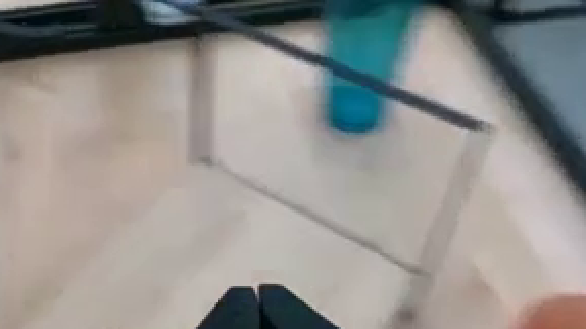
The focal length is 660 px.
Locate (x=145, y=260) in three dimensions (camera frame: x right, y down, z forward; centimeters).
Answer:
(-10.7, 7.0, 46.9)

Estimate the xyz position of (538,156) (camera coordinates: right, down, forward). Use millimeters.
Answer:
(214, -6, 629)

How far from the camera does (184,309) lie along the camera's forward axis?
17.45 inches

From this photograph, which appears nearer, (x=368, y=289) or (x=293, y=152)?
(x=368, y=289)

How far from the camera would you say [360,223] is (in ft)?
1.844

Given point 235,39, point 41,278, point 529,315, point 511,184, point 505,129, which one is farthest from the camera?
point 235,39

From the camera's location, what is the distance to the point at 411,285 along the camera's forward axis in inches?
18.63

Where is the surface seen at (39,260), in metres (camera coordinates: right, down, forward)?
(-0.207, 0.078, 0.514)

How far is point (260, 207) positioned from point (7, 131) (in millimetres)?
281

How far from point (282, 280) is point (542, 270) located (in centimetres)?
21.1

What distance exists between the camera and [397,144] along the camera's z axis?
631 mm

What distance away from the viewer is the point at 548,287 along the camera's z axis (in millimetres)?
530

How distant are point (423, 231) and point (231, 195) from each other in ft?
0.533

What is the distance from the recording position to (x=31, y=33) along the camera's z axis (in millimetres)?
684

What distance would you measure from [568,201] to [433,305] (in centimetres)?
16.5

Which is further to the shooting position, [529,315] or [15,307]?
[15,307]

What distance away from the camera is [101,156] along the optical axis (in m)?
0.600

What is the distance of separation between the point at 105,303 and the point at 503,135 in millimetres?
398

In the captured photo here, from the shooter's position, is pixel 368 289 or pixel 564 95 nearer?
pixel 368 289

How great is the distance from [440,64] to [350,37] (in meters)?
0.174

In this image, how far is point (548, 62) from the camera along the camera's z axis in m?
2.098

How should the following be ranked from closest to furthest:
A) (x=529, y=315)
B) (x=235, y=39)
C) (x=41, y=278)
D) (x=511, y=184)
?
1. (x=529, y=315)
2. (x=41, y=278)
3. (x=511, y=184)
4. (x=235, y=39)

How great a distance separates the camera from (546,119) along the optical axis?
642 mm
